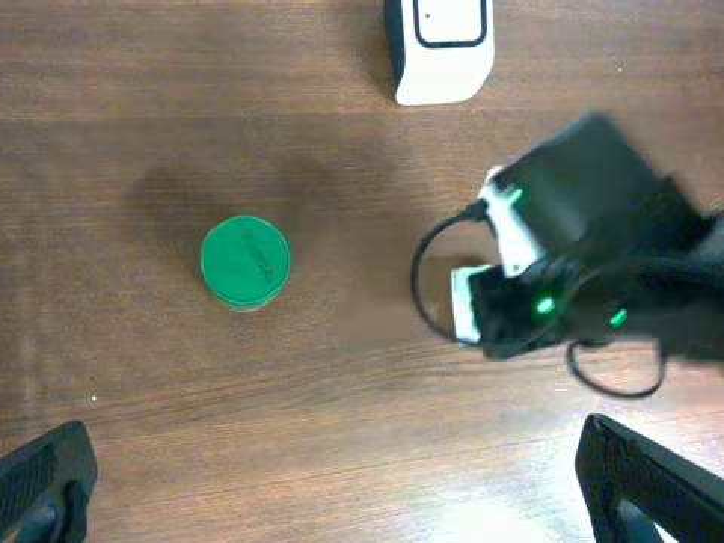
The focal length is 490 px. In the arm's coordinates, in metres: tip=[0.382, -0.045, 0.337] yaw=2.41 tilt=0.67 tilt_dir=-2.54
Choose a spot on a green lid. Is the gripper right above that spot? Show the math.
Green lid: pixel (245, 255)
Spot straight below the gripper: (262, 384)
Offset right in the picture ≈ -0.020 m
Offset up in the picture ≈ 0.096 m
Picture right, in the arm's axes = (cos(yaw), sin(yaw)) = (cos(2.41), sin(2.41)) = (-0.744, 0.668)
Picture up, in the arm's axes = (-sin(yaw), cos(yaw)) = (-0.668, -0.744)
Move = offset right × picture right + offset up × picture up = -0.020 × (-0.744, 0.668) + 0.096 × (-0.668, -0.744) = (-0.049, -0.085) m
Target = tip + move = (0.382, -0.045) + (-0.049, -0.085) = (0.333, -0.130) m
Length of the move = √((-0.049)² + (-0.085)²) = 0.098 m
Lined up (within 0.02 m)? 0.098 ≥ 0.02, so no
